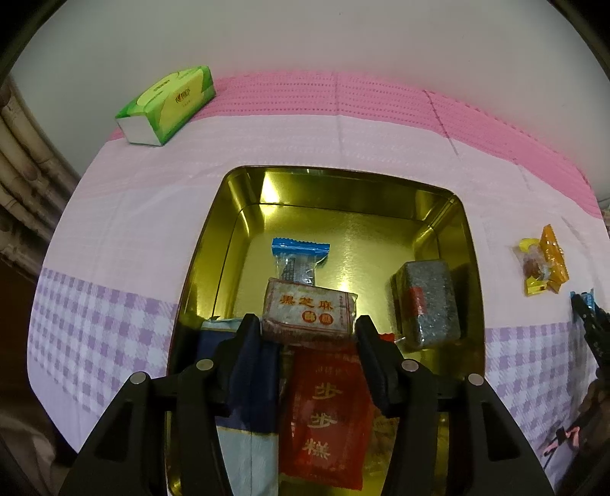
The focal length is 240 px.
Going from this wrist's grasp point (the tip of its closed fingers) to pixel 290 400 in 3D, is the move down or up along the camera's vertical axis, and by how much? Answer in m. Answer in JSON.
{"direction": "down", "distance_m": 0.051}

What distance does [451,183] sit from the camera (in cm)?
21.4

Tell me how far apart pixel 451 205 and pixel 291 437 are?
19.5cm

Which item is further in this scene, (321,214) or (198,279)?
(321,214)

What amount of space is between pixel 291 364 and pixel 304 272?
60 mm

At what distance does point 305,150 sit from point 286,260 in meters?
0.14

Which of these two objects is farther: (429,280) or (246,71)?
(246,71)

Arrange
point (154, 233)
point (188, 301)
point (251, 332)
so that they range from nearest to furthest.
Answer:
point (251, 332) < point (188, 301) < point (154, 233)

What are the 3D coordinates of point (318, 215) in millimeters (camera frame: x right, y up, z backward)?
(11, 36, -195)

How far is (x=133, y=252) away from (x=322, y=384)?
0.20m

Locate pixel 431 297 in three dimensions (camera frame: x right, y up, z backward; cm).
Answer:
(8.3, -2.6, -13.8)

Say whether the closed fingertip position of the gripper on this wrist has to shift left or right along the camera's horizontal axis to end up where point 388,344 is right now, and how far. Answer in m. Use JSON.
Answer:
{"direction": "right", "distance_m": 0.034}

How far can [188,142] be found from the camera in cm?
24.7

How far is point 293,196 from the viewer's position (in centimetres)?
18.4

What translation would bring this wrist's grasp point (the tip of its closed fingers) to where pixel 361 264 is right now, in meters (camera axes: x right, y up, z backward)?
(0.043, 0.030, -0.047)

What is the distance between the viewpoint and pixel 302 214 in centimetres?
19.6

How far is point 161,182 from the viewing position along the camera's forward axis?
22.0cm

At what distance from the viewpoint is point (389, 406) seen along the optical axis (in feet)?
0.20

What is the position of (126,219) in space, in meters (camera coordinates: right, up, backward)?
(-0.198, 0.042, -0.201)

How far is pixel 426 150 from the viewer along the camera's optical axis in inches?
9.27

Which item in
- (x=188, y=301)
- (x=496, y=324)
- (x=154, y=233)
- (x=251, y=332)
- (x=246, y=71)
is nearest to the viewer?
(x=251, y=332)

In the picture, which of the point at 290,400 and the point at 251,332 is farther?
the point at 290,400

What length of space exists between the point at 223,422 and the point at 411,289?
0.14 meters

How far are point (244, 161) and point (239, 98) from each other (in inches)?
6.33

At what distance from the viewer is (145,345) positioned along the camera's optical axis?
5.88 inches

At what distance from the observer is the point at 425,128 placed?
0.836 feet

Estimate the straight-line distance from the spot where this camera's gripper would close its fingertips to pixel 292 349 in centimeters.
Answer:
2.3
